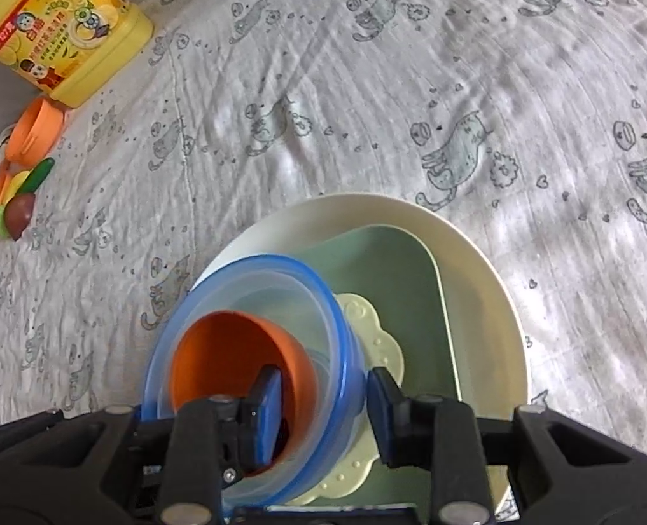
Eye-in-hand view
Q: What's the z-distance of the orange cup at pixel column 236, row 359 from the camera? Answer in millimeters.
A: roughly 163 millimeters
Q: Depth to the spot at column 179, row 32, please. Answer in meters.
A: roughly 0.402 meters
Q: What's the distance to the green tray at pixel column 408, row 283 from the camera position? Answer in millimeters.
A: roughly 192 millimeters
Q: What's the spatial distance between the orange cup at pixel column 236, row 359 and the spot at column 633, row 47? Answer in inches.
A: roughly 9.4 inches
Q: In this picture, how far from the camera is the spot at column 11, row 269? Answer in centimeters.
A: roughly 45.3 centimeters
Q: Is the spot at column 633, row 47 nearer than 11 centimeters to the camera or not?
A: nope
